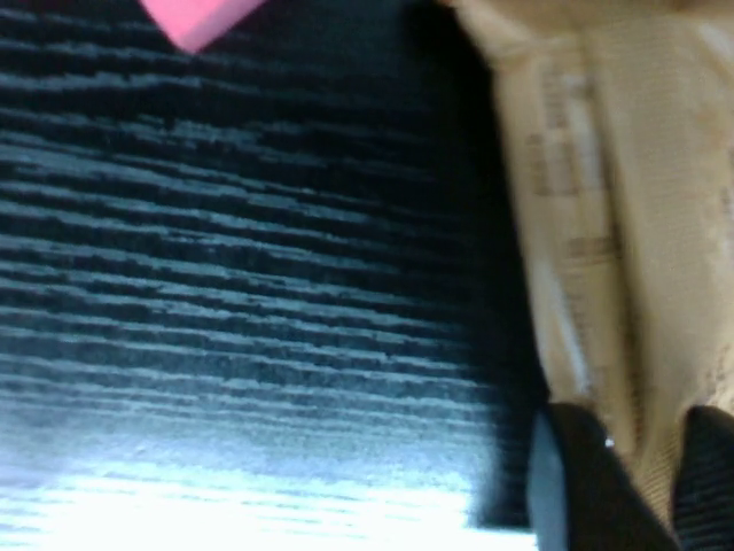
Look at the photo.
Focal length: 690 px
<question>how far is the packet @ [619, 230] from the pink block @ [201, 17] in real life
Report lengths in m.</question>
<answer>About 0.077 meters.</answer>
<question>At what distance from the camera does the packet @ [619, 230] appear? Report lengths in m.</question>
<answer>About 0.118 meters.</answer>
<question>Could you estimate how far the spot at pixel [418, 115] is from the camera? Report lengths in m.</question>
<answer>About 0.122 meters.</answer>
